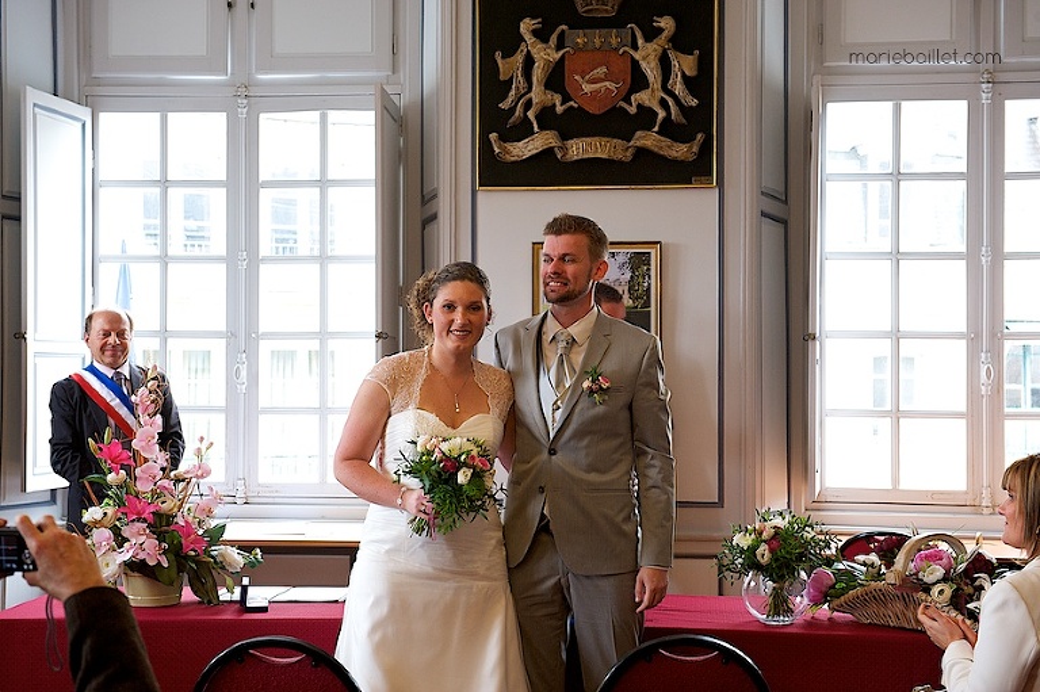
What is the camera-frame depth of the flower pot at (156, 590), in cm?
331.6
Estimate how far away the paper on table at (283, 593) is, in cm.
354.1
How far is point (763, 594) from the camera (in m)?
3.213
